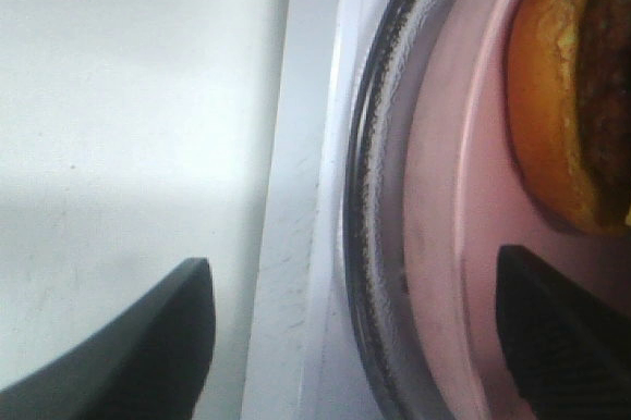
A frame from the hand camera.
Q1. If arms enter from the left and right edges of the photo and the nearer arm always does the grasp, should the left arm take the burger?
A: yes
B: no
A1. B

Q2. To spot the burger near the end of an edge-to-edge sweep of the photo, should the sweep begin at the right or left edge?
A: left
B: right
A2. A

Q3. Should a planner that only sees the right half of the picture be able to grasp the plate @ (458, 234)?
A: no
B: yes
A3. B

